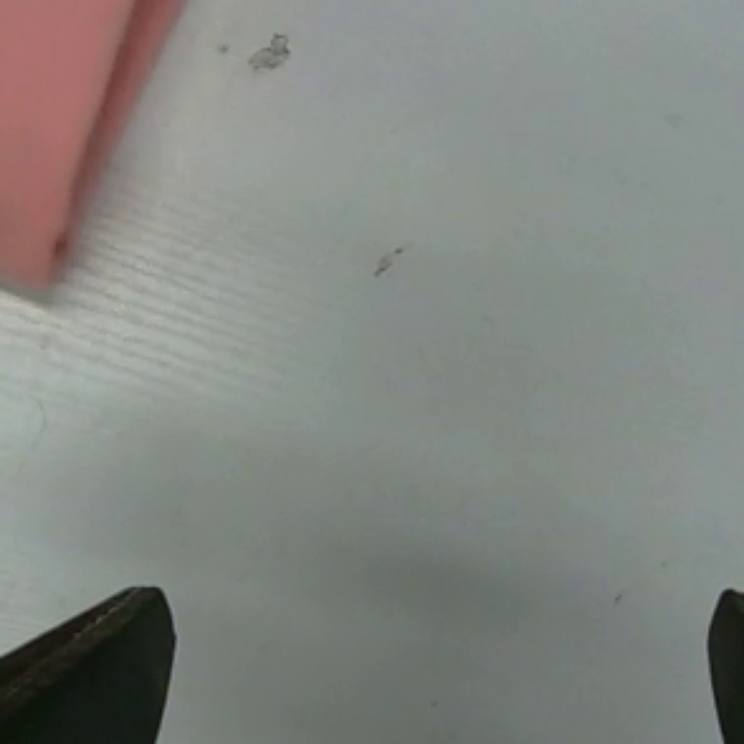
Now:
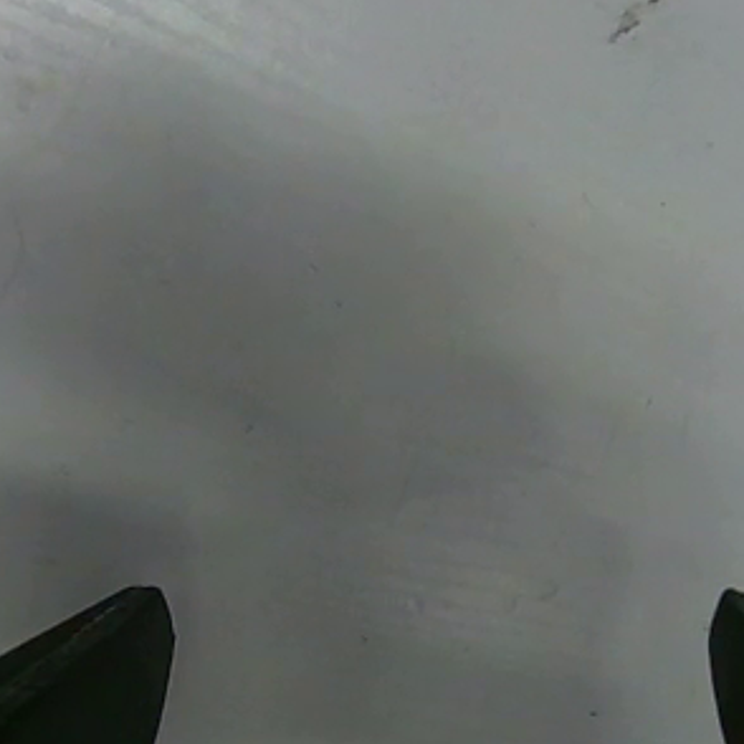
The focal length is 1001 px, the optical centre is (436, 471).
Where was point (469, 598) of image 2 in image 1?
[332, 620]
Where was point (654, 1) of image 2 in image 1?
[399, 251]
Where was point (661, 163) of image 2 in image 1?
[417, 341]
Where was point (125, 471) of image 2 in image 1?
[107, 545]
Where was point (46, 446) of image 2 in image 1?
[61, 532]
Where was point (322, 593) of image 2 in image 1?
[234, 618]
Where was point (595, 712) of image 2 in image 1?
[435, 701]
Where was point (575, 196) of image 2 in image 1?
[365, 365]
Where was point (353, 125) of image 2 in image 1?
[225, 338]
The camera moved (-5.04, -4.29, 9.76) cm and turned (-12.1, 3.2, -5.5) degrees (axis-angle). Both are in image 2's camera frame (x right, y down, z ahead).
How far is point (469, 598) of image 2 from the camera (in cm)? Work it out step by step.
Same point in image 1: (332, 620)
Lens distortion: small
Without the rotation = (332, 620) rotated by (12.1, -3.2, 5.5) degrees = (272, 395)
Disparity in y = 395 − 598 = -203 px
Pixels from centre = 395 − 471 = -76 px
Depth = (focal length × move down − pixels from centre × move ahead) / disparity = (1001 × (-4.29) − (-76) × 9.76) / (-203) = (-4294.29 − (-741.76)) / (-203) = -3552.53 / (-203) = 17.5 cm
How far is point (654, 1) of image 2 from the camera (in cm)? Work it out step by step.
Same point in image 1: (399, 251)
Lens distortion: small
Without the rotation = (399, 251) rotated by (12.1, -3.2, 5.5) degrees = (372, 8)
Disparity in x = 372 − 654 = -282 px
Pixels from centre = 372 − 436 = -64 px
Depth = (focal length × move right − pixels from centre × move ahead) / disparity = (1001 × (-5.04) − (-64) × 9.76) / (-282) = (-5045.04 − (-624.64)) / (-282) = -4420.4 / (-282) = 15.7 cm
